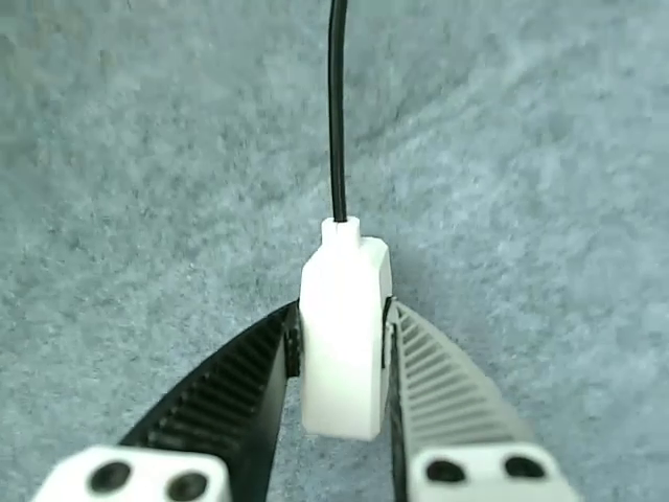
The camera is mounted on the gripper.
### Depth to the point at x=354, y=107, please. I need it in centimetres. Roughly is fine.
14 cm.

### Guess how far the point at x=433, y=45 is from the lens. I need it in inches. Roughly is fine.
5 in.

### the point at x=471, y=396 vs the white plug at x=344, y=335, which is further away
The white plug at x=344, y=335.

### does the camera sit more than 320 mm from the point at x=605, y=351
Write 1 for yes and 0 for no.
0

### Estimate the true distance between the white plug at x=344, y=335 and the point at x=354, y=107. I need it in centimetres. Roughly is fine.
7 cm.

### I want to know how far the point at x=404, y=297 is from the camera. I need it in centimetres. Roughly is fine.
16 cm.

